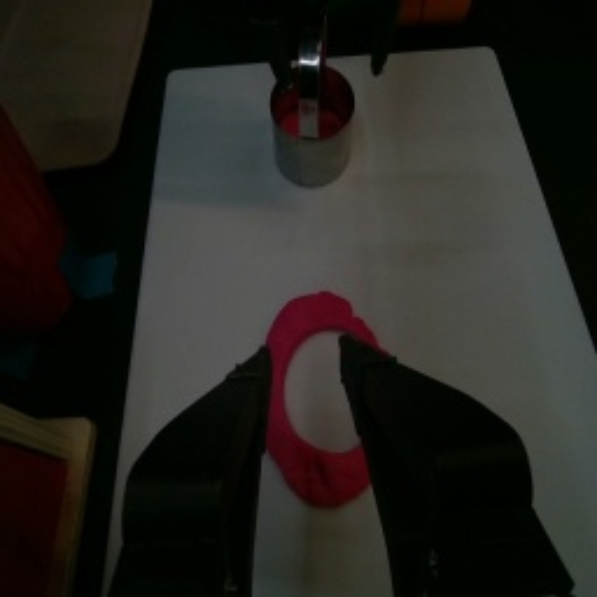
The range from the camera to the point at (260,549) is 7 inches.
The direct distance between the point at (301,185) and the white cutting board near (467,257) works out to 5 inches.
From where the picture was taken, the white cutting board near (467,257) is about 10 inches away.
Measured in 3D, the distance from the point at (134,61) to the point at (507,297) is 13 inches.
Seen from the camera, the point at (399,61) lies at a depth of 12 inches.
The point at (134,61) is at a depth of 12 inches.
